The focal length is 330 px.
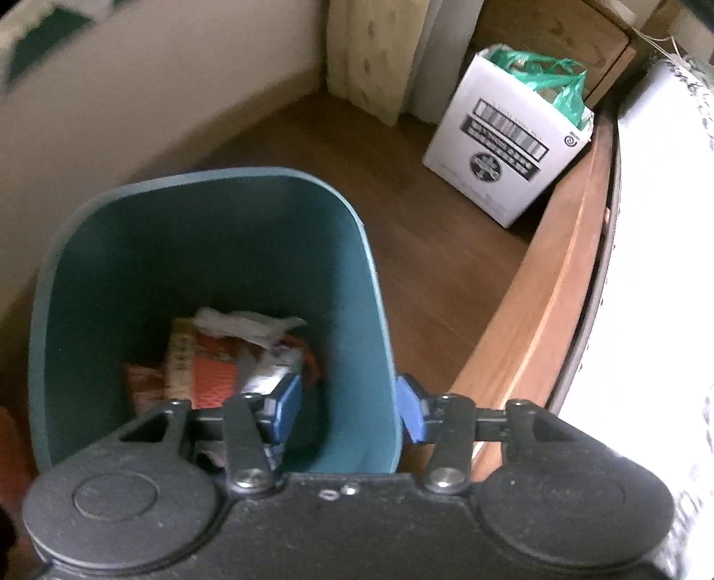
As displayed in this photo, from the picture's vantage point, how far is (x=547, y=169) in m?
0.441

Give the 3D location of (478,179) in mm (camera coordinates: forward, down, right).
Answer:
(555, -226, 240)

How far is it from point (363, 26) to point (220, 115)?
1.022ft

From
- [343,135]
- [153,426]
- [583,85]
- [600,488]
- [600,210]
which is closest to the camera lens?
[600,488]

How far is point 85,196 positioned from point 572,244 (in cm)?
65.4

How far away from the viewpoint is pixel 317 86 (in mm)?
624

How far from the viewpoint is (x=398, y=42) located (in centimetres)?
44.3

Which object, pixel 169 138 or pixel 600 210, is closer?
pixel 600 210

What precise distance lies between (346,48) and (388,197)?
332 millimetres

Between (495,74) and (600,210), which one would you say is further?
(495,74)

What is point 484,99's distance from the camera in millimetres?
427

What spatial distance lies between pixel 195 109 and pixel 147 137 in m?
0.097

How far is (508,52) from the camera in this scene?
14.40 inches

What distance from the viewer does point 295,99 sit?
1.981 feet

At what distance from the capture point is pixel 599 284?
0.873 ft

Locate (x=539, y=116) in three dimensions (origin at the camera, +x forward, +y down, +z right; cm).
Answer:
(38.4, -28.2, 29.0)

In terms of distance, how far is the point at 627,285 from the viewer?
0.228 m
